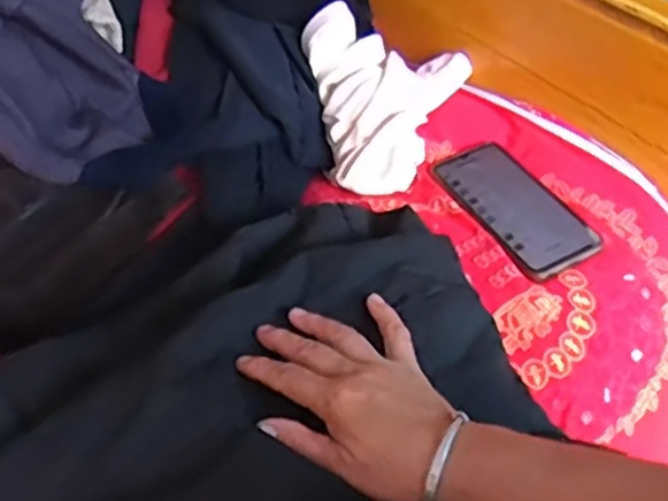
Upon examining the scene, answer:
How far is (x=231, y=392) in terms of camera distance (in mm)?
484

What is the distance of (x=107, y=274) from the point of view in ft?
2.186

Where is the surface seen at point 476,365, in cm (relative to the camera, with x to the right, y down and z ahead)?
(9.5, 7.7, 51.3)

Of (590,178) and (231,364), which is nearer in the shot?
(231,364)

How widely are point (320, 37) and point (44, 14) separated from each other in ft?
0.808

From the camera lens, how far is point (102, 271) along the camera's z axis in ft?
2.187

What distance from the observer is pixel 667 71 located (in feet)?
2.026

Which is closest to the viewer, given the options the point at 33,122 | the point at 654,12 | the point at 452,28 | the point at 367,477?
the point at 367,477

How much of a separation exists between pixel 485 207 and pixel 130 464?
1.229ft

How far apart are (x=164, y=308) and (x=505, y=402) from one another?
249 mm

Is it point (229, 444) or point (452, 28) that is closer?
point (229, 444)

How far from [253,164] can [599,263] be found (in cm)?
31.1

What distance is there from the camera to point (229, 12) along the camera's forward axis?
2.575 ft

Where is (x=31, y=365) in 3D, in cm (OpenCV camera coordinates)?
(-20.3, 7.8, 53.0)

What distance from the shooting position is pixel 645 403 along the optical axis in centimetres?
60.9

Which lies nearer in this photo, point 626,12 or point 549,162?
point 626,12

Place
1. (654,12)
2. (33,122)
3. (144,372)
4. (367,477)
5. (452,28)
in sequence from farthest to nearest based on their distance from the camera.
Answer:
(452,28), (33,122), (654,12), (144,372), (367,477)

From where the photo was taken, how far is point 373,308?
1.709 feet

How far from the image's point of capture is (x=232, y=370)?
1.619 ft

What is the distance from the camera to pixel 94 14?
0.759 meters

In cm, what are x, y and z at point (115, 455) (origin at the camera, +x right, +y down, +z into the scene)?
(-12.4, 11.6, 44.5)

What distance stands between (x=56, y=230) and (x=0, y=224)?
0.048m

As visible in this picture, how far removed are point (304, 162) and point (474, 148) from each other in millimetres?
163
